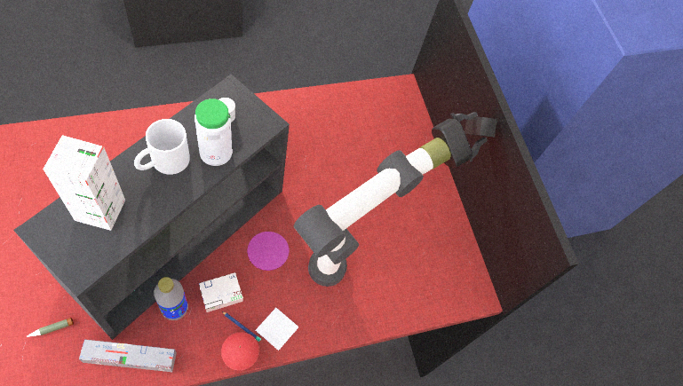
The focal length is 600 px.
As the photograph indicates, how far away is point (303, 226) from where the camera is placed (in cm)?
116.0

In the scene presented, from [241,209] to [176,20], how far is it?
57.83 inches

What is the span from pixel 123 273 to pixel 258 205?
0.389m

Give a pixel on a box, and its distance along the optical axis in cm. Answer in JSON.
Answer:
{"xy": [85, 182], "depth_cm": 96.2}

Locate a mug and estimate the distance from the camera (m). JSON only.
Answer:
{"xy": [165, 140], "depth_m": 1.215}

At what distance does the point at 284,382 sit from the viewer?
216.7 cm

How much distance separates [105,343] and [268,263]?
1.312ft

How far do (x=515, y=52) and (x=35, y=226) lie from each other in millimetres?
1320

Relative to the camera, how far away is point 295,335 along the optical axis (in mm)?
1405

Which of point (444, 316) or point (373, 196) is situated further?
point (444, 316)

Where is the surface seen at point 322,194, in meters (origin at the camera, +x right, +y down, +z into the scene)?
(-0.049, 0.005, 1.582)

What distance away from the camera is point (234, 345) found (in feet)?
4.280

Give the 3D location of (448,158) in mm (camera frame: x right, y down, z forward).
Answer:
(239, -77, 1339)

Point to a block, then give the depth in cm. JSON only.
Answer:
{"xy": [480, 126], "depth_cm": 134.6}

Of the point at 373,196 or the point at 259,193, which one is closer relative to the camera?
the point at 373,196

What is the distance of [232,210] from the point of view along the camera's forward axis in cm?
151.2

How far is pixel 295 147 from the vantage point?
163.6 centimetres

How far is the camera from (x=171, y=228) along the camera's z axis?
1.310 metres

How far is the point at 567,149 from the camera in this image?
171.5cm

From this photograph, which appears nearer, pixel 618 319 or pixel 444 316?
pixel 444 316
